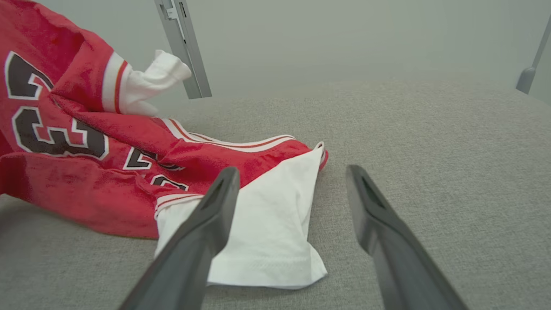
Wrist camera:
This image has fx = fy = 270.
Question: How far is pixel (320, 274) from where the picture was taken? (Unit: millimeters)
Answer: 185 mm.

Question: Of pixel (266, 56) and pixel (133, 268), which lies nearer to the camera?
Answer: Pixel (133, 268).

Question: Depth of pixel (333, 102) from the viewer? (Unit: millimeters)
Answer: 389 mm.

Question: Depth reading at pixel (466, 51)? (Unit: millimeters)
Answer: 725 mm.

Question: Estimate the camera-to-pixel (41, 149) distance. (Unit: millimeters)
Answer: 226 mm.

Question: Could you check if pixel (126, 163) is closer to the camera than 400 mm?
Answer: Yes.

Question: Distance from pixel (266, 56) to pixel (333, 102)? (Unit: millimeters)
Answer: 419 mm.

